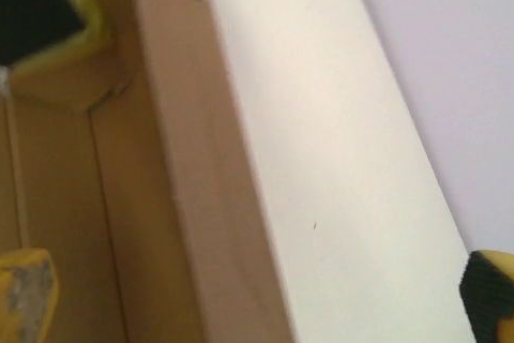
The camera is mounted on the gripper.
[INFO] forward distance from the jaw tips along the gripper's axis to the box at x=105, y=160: 12.4 centimetres.
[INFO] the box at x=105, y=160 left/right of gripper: Left.
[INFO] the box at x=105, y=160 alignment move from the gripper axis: 8.3 centimetres to the left / 4.7 centimetres down.
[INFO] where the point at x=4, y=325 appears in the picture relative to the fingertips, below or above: Below.
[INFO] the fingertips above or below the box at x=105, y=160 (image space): Below.
